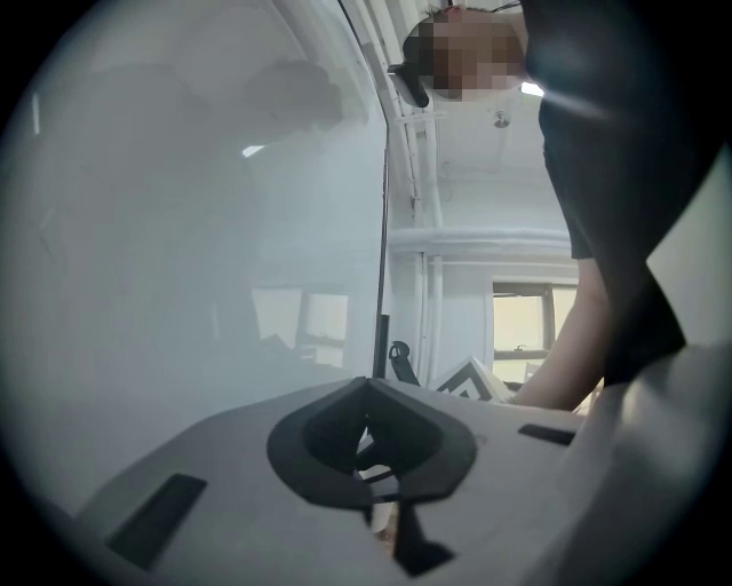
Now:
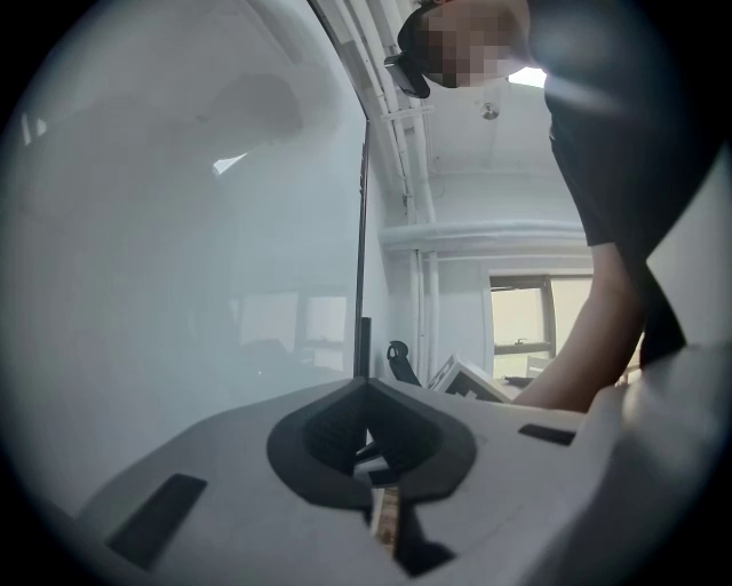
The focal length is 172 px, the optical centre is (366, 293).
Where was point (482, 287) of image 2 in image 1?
[484, 293]
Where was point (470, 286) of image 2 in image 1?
[473, 291]
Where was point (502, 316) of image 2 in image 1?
[503, 322]
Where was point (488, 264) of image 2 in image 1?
[492, 270]
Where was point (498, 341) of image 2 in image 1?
[497, 346]
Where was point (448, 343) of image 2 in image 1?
[449, 346]
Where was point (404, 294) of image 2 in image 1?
[407, 296]
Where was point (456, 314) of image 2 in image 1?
[458, 318]
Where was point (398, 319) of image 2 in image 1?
[401, 320]
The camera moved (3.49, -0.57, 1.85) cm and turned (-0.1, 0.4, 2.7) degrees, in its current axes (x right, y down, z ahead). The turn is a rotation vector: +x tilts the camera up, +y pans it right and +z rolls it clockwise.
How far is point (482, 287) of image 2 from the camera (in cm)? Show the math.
Same point in image 1: (484, 293)
Lens distortion: too large to triangulate
Depth by eye ≈ 178.4 cm
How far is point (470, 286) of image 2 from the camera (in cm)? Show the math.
Same point in image 1: (473, 291)
Lens distortion: too large to triangulate
Depth by eye ≈ 182.0 cm
